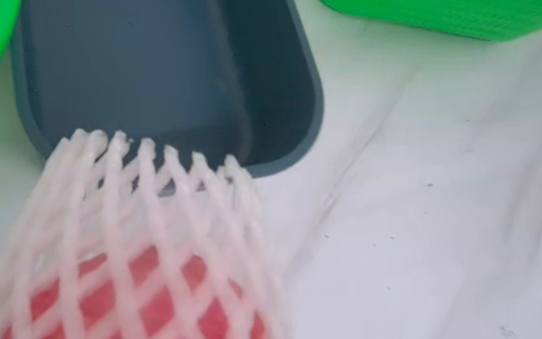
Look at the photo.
I want to know how far the point at [154, 120] is from the camera.
Options: 282 mm | 129 mm

282 mm

Length of the straight line joining the point at [154, 120] and the point at [115, 47]?
Options: 84 mm | 135 mm | 216 mm | 53 mm

53 mm

Relative to the camera, is the point at [472, 120] nearer than the point at [304, 225]?
Options: No | Yes

No

Camera-to-point at [270, 234] range?
Options: 300 mm | 144 mm

300 mm

Please determine how far apart the point at [106, 46] and the point at [495, 10] are.
Options: 275 mm | 150 mm

275 mm

I'd like the distance from the camera to the point at [495, 10].
Options: 1428 mm | 734 mm | 2779 mm | 377 mm

377 mm

Give the depth of the point at [106, 46] relative to the camera.
Options: 281 mm | 129 mm

281 mm

Can you tell if the point at [115, 47] is more than 700 mm away from the camera?
Options: Yes | No

No

